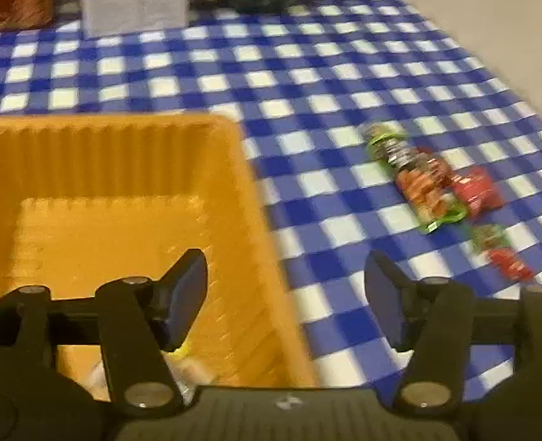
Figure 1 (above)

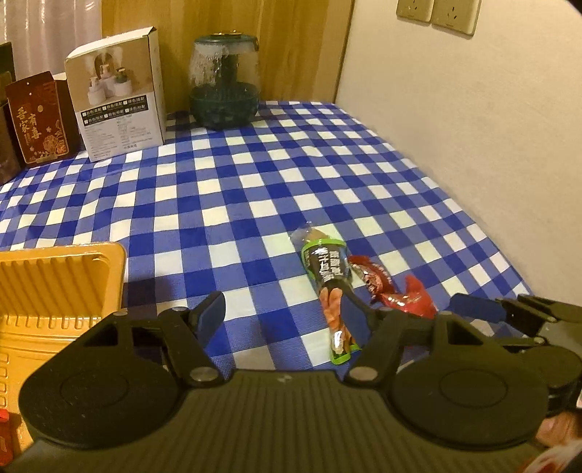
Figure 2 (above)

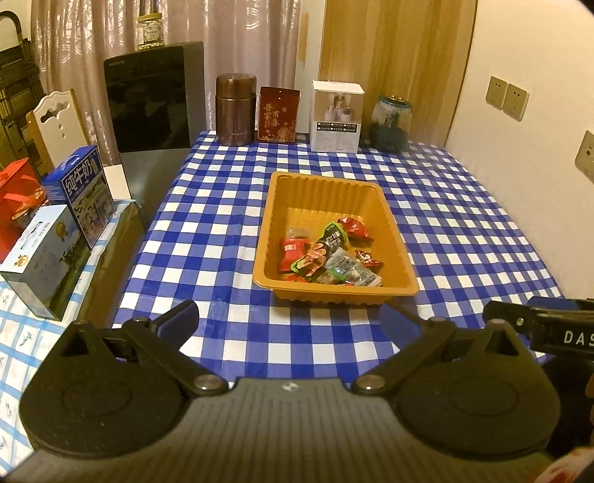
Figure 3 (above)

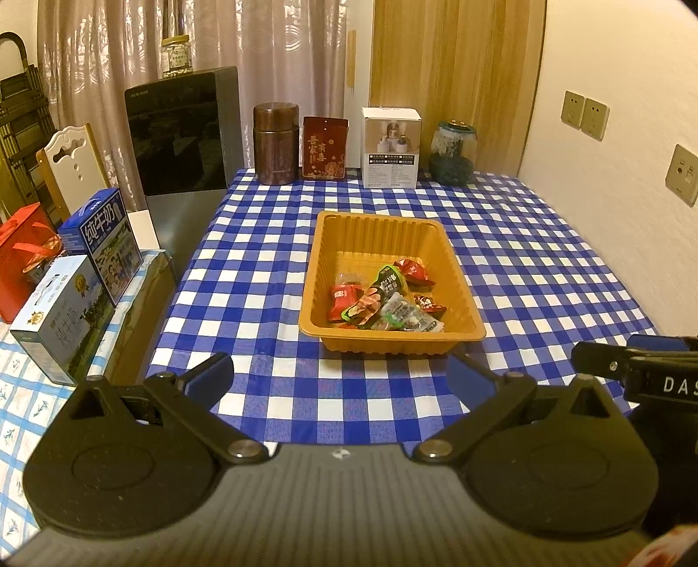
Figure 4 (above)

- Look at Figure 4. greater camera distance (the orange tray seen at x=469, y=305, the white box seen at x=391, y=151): The white box
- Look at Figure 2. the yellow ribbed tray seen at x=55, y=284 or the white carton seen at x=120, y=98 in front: The yellow ribbed tray
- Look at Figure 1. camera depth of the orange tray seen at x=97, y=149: 339 mm
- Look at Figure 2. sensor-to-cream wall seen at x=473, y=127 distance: 298 mm
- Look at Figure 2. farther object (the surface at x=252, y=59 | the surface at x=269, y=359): The surface at x=252, y=59
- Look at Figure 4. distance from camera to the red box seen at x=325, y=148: 737 mm
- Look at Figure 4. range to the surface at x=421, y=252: 556 mm
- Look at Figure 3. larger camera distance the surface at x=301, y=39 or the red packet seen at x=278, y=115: The surface at x=301, y=39
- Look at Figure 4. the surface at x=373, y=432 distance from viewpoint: 313 mm
